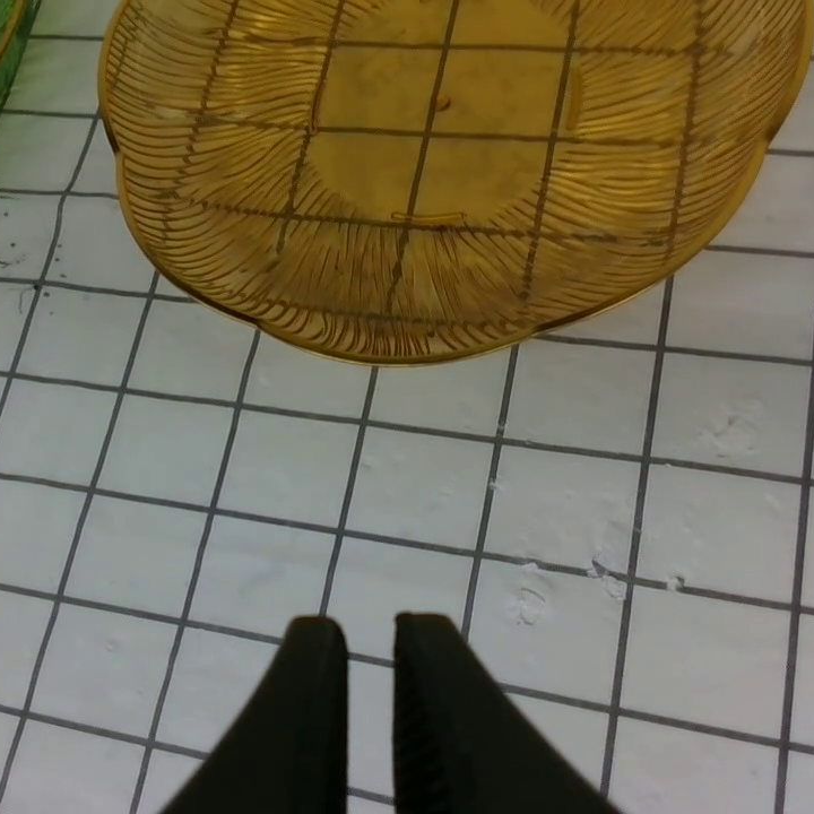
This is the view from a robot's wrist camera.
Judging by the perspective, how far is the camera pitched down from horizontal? 67°
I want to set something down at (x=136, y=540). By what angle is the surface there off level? 0°
